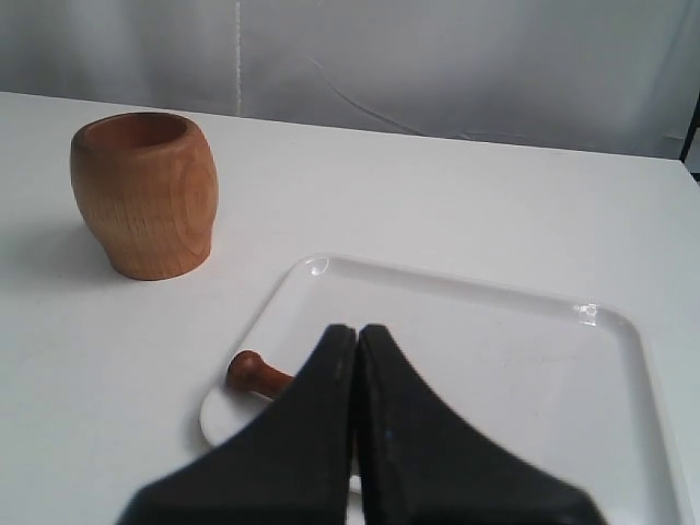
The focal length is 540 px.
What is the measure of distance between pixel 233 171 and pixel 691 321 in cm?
46.5

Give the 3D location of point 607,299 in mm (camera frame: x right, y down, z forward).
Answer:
(210, 47, 440)

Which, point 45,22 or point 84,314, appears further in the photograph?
point 45,22

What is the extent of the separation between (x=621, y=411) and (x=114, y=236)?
0.37 meters

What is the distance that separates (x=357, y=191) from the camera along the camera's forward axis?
0.58 m

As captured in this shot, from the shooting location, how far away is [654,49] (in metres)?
0.72

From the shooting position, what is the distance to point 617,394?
0.35m

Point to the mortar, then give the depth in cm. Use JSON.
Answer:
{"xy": [146, 194], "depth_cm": 38.8}

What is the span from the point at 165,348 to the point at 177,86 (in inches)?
22.79

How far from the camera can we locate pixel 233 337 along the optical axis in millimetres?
388

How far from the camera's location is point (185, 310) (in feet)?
1.35

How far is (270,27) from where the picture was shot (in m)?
0.79

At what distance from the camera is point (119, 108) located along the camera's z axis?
30.31 inches

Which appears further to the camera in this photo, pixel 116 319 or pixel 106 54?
pixel 106 54

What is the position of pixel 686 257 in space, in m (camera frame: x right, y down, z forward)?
(0.307, 0.015, 0.495)

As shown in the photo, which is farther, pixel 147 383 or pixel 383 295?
pixel 383 295

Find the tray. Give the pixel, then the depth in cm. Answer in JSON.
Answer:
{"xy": [470, 329], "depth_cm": 39.9}

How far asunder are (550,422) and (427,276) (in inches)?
5.87

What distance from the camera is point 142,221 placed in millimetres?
398
